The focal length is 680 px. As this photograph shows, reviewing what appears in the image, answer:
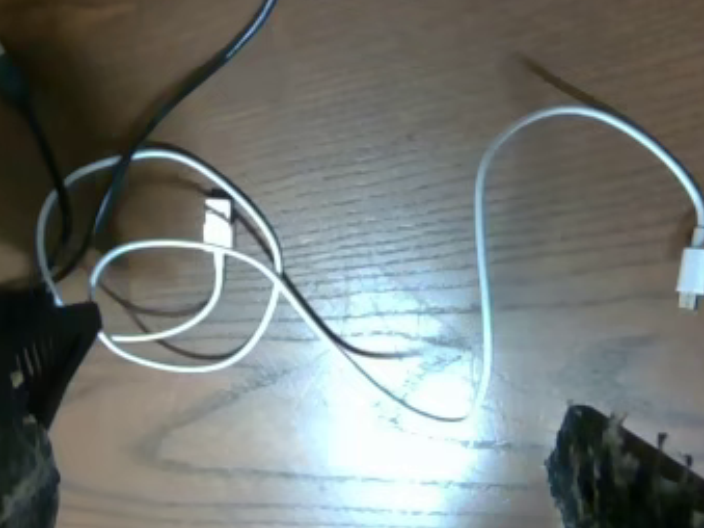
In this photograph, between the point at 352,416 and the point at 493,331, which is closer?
the point at 493,331

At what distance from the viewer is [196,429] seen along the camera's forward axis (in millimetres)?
356

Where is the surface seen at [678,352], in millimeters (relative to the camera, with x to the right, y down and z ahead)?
(132, 36, 289)

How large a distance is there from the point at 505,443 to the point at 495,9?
190mm

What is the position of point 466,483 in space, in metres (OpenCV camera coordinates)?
(0.053, 0.104, 0.331)

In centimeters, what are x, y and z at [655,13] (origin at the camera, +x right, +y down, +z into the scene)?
(10.9, -9.1, 25.0)

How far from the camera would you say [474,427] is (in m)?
0.32

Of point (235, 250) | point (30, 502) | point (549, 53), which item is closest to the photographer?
point (30, 502)

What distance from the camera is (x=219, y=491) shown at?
366mm

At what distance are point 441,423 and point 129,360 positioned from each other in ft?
0.53

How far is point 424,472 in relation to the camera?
13.14 inches

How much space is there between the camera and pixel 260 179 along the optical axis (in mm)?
302

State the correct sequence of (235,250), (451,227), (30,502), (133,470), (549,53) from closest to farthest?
(30,502) → (549,53) → (451,227) → (235,250) → (133,470)

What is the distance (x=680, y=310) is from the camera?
0.28 meters

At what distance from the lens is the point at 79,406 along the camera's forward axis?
0.37 m

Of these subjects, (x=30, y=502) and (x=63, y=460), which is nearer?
(x=30, y=502)

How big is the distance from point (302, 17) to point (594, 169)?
0.434 feet

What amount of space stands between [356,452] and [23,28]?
0.26 m

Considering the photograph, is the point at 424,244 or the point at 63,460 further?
the point at 63,460

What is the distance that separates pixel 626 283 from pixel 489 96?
9.4 cm

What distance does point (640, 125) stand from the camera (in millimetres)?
264

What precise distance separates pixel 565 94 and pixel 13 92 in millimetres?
250

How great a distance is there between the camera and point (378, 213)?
0.970 feet
